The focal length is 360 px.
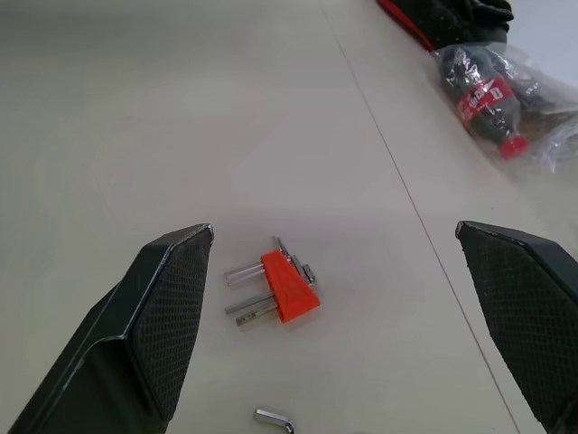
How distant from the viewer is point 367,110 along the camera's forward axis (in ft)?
1.358

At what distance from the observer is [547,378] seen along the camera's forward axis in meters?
0.067

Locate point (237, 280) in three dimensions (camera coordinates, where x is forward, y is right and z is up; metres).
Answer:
(0.242, -0.033, -0.044)

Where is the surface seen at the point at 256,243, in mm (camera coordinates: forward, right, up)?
(263, -21, -21)

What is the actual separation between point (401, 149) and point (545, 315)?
1.175 feet

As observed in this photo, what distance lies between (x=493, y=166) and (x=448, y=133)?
0.071m

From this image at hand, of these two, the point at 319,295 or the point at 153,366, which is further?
the point at 319,295

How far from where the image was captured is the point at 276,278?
24.6cm

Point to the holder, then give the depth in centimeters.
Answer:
(289,289), 24.4 centimeters

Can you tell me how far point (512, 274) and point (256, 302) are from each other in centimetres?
18.1

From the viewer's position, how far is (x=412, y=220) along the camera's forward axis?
0.349 m

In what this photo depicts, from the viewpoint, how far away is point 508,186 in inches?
17.51

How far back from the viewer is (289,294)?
242 millimetres

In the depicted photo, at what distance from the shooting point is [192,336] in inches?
3.35

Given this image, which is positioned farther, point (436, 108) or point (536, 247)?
point (436, 108)

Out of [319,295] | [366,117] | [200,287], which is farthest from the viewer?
[366,117]

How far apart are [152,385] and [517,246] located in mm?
79

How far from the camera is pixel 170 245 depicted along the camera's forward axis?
7.6 centimetres
